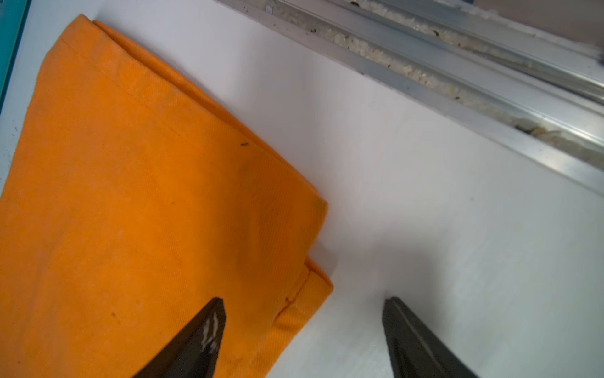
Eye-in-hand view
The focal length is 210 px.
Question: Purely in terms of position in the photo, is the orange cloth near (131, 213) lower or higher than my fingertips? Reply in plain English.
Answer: In the photo, the orange cloth near (131, 213) appears higher than the fingertips.

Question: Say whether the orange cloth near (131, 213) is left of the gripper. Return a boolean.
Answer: True

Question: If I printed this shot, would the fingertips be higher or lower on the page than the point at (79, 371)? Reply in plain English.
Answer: In the shot, the fingertips appear higher than the point at (79, 371).

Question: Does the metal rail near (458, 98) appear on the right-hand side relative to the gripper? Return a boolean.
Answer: True

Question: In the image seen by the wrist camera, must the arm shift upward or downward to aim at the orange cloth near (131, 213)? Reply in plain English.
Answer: Up, in its own frame.

